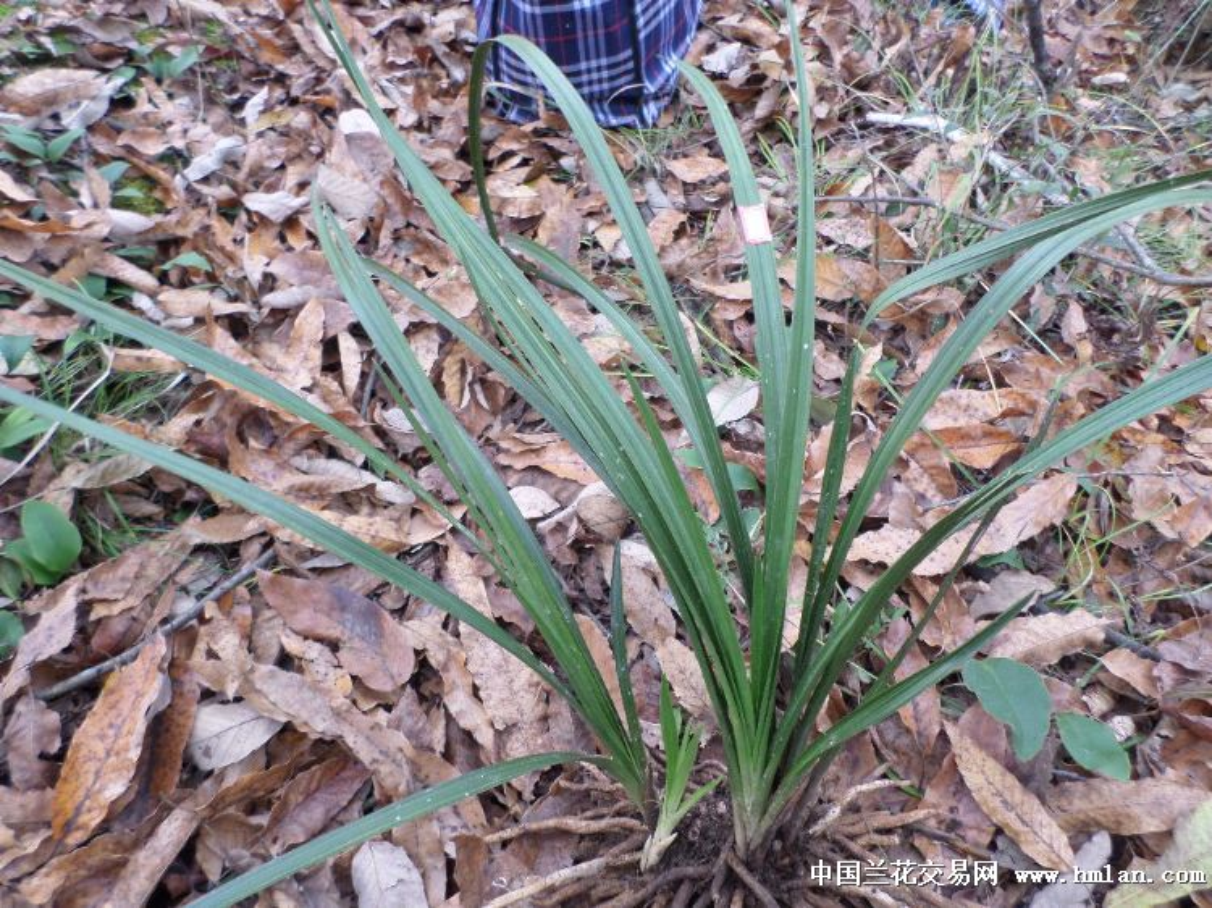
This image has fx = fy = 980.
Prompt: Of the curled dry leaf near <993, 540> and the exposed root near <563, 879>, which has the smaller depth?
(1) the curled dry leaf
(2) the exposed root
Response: 2

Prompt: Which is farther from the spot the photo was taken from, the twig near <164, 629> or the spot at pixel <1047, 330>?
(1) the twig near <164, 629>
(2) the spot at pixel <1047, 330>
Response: 2

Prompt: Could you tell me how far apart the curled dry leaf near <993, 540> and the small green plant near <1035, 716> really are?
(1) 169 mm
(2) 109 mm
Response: 1

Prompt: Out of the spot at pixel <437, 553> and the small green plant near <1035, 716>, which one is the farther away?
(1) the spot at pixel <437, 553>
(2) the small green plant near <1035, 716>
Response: 1

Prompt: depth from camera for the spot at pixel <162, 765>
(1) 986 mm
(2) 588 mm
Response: 2

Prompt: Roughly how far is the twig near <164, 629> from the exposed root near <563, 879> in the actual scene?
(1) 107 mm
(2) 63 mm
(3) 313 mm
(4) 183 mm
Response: 3

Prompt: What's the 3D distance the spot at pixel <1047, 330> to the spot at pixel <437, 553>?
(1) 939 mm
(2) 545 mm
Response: 2

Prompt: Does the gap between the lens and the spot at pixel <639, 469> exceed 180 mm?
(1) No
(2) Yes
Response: 2

